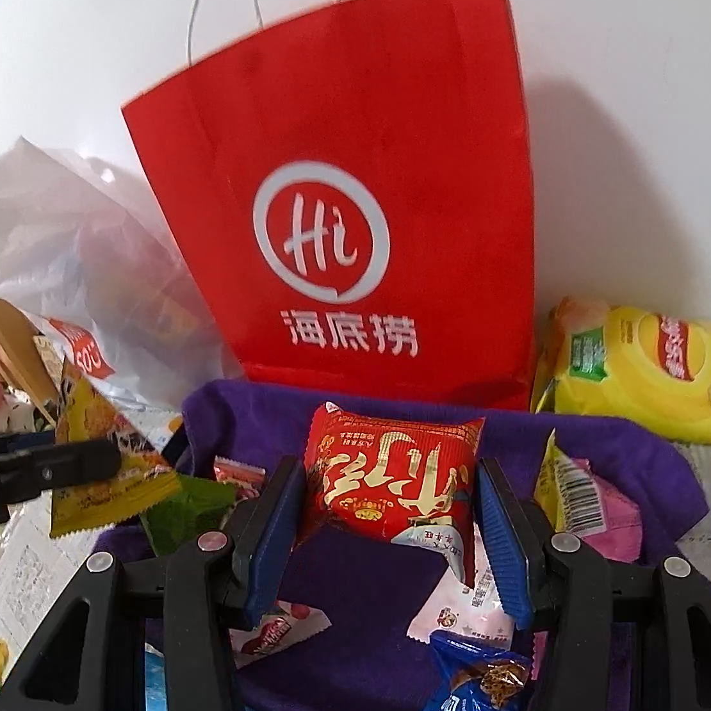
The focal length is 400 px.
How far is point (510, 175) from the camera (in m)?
0.145
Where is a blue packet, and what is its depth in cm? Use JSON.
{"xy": [474, 699], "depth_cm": 12.8}
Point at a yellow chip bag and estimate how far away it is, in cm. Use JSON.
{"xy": [644, 371], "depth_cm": 22.8}
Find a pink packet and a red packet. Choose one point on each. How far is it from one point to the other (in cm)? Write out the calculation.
Pink packet: pixel (612, 506), depth ≈ 14.0 cm
Red packet: pixel (391, 480), depth ≈ 10.3 cm
Difference in the image plane ≈ 9.8 cm
Depth difference = 14.0 - 10.3 = 3.7 cm
Total distance = sqrt(difference in the image plane^2 + depth difference^2) = sqrt(9.8^2 + 3.7^2) = 10.5 cm
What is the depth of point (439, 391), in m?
0.247
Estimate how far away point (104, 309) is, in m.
0.253
